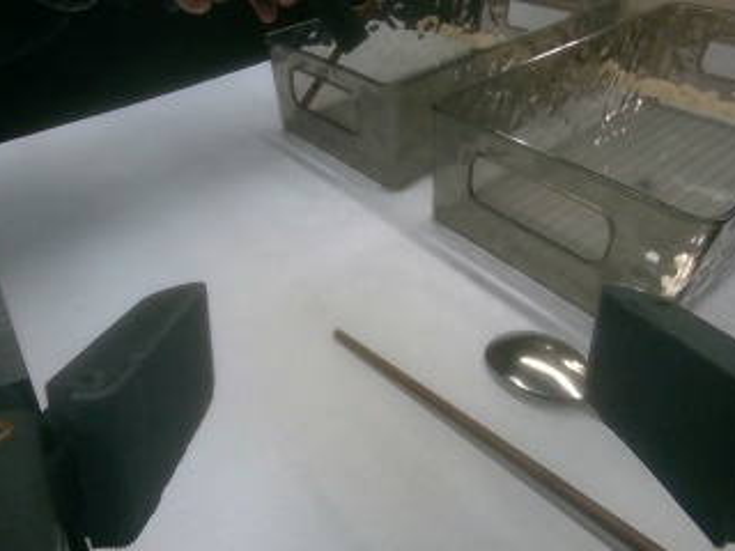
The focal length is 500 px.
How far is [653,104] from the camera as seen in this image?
423mm

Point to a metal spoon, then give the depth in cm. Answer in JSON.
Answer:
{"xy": [538, 366], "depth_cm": 23.6}

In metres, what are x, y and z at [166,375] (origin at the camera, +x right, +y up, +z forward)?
(-0.031, -0.015, 0.075)

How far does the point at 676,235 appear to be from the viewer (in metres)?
0.200

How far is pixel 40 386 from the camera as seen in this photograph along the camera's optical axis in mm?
241

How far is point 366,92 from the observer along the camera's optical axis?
31.7cm

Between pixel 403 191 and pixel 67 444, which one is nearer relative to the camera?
pixel 67 444

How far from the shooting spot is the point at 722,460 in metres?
0.070

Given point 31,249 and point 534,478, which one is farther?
point 31,249

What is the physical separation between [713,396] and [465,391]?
162 mm

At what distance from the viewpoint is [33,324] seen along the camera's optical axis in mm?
273

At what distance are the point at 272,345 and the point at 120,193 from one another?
0.201 meters

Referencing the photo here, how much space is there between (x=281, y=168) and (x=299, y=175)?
0.75 inches

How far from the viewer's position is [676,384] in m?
0.077

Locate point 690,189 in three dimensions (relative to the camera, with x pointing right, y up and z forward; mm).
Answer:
(212, 57, 332)

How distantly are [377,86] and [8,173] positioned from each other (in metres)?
0.318

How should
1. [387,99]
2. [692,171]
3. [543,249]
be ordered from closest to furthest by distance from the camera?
[543,249]
[387,99]
[692,171]

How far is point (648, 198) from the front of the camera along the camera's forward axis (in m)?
0.202
